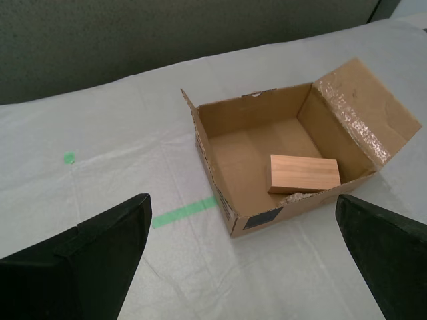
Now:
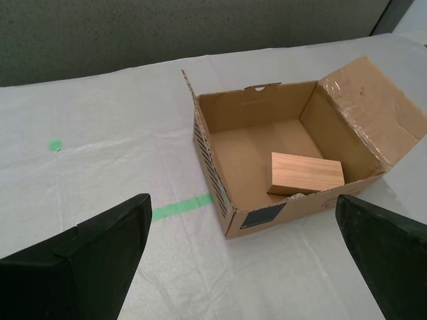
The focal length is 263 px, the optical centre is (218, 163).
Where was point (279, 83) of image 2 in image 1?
[275, 89]
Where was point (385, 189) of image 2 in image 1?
[381, 182]
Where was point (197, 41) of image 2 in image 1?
[195, 38]
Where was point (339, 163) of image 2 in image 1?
[335, 161]
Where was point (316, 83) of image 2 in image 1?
[311, 84]
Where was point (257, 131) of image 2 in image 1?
[256, 132]
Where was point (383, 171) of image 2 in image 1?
[375, 170]
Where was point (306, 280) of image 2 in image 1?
[306, 272]
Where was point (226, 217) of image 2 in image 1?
[229, 220]
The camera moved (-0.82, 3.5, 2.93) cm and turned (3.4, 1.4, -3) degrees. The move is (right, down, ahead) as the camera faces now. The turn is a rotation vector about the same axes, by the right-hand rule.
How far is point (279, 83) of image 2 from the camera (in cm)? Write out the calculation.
Same point in image 1: (275, 89)
Lens distortion: small
Without the rotation = (275, 89) rotated by (-3.4, -1.4, 3) degrees = (271, 109)
Shift in y = 109 - 83 = 26 px
Pixels from centre = 109 - 163 = -54 px
Depth = (focal length * move down - pixels from centre * move ahead) / shift = (263 * 3.5 - (-54) * 2.93) / 26 = (920.5 - (-158.22)) / 26 = 1078.72 / 26 = 41.5 cm
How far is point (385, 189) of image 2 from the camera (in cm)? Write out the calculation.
Same point in image 1: (381, 182)
Lens distortion: small
Without the rotation = (381, 182) rotated by (-3.4, -1.4, 3) degrees = (372, 206)
Shift in y = 206 - 189 = 17 px
Pixels from centre = 206 - 163 = 43 px
Depth = (focal length * move down - pixels from centre * move ahead) / shift = (263 * 3.5 - 43 * 2.93) / 17 = (920.5 - 125.99) / 17 = 794.51 / 17 = 46.7 cm
